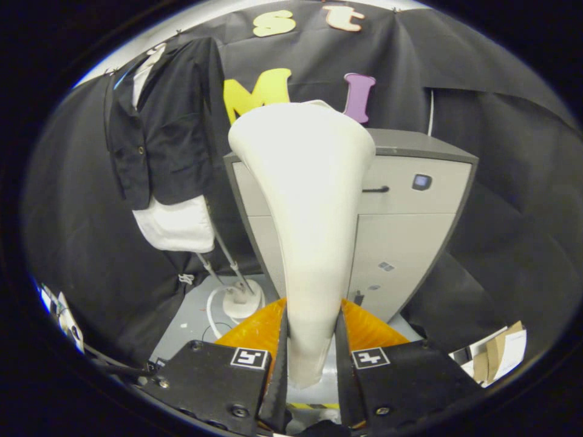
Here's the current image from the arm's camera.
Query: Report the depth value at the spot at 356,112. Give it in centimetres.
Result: 69cm
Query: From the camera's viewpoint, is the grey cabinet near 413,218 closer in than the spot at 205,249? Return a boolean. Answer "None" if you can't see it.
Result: True
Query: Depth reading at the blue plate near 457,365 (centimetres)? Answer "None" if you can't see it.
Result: None
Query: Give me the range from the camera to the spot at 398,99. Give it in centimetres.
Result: 59cm
